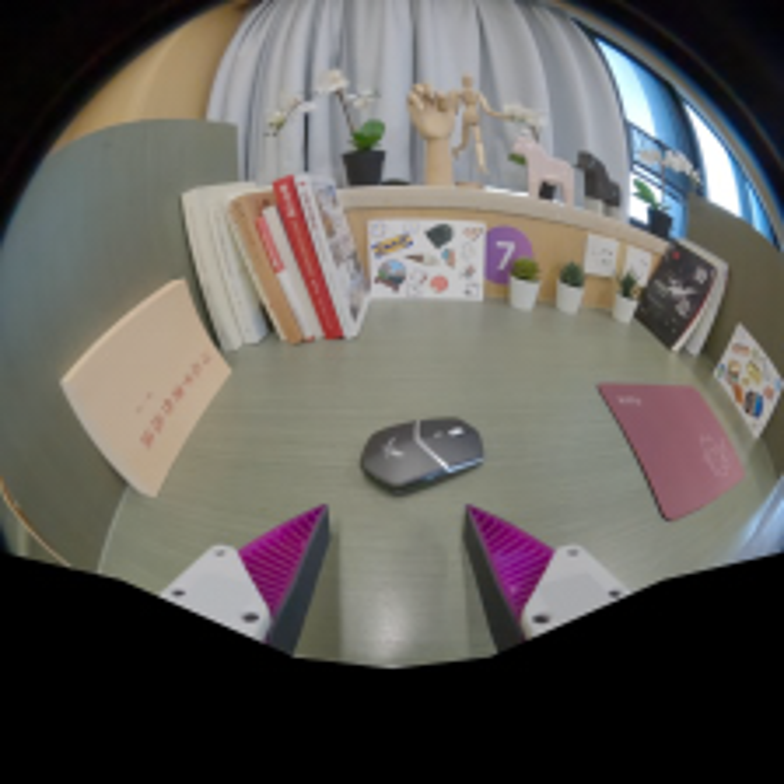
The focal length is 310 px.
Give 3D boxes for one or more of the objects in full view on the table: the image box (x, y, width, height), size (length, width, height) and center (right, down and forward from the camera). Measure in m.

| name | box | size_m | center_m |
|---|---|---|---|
| black computer mouse | [360, 416, 123, 78] | [0.101, 0.054, 0.027] | [0.027, 0.054, 0.255] |

